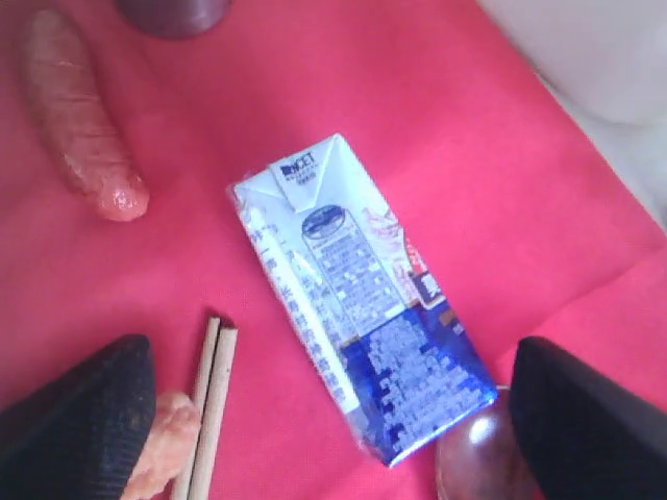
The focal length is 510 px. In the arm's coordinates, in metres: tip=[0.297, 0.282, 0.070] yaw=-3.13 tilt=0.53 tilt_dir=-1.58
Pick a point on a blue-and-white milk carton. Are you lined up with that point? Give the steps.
Blue-and-white milk carton: pixel (354, 293)
Where the gripper would land: (331, 360)
Gap right in the image ≈ 0.007 m
Gap up in the image ≈ 0.021 m
Image right, in the arm's axes = (cos(yaw), sin(yaw)) = (cos(-3.13), sin(-3.13)) = (-1.000, -0.012)
Image up, in the arm's axes = (-sin(yaw), cos(yaw)) = (0.012, -1.000)
Move = gap right × image right + gap up × image up = 0.007 × (-1.000, -0.012) + 0.021 × (0.012, -1.000) = (-0.007, -0.021) m
Target = tip + move = (0.297, 0.282) + (-0.007, -0.021) = (0.290, 0.261) m
Length of the move = √((-0.007)² + (-0.021)²) = 0.022 m
Lined up (within 0.02 m)? 0.022 ≥ 0.02, so no
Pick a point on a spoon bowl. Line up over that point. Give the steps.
Spoon bowl: pixel (485, 463)
Where the gripper would land: (331, 360)
Gap right in the image ≈ 0.060 m
Gap up in the image ≈ -0.039 m
Image right, in the arm's axes = (cos(yaw), sin(yaw)) = (cos(-3.13), sin(-3.13)) = (-1.000, -0.012)
Image up, in the arm's axes = (-sin(yaw), cos(yaw)) = (0.012, -1.000)
Move = gap right × image right + gap up × image up = 0.060 × (-1.000, -0.012) + (-0.039) × (0.012, -1.000) = (-0.060, 0.038) m
Target = tip + move = (0.297, 0.282) + (-0.060, 0.038) = (0.237, 0.320) m
Length of the move = √((-0.060)² + 0.038²) = 0.071 m
Lined up already (within 0.02 m)? 0.071 ≥ 0.02, so no
